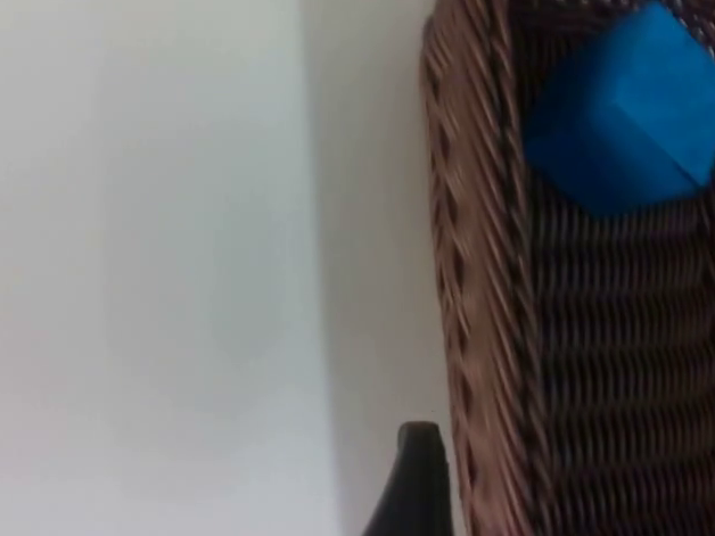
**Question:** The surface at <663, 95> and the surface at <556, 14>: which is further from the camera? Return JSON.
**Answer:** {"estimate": "surface at <556, 14>"}

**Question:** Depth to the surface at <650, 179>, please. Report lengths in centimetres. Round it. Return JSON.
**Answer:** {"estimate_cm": 25}

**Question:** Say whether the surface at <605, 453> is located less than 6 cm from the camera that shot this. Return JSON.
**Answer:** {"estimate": false}

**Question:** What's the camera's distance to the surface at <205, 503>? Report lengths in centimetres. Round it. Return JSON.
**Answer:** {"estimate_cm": 22}

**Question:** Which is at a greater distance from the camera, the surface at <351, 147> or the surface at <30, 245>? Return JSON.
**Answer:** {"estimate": "surface at <351, 147>"}

